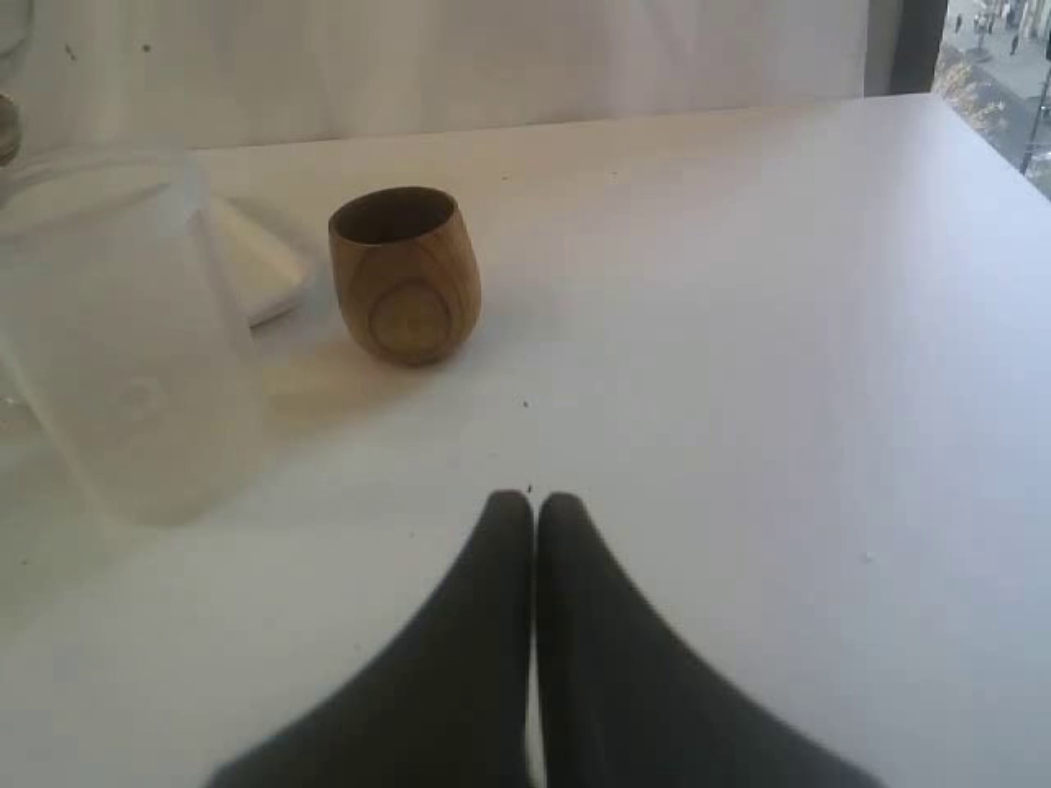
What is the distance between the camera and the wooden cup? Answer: 423 millimeters.
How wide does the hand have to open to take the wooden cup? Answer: 79 millimeters.
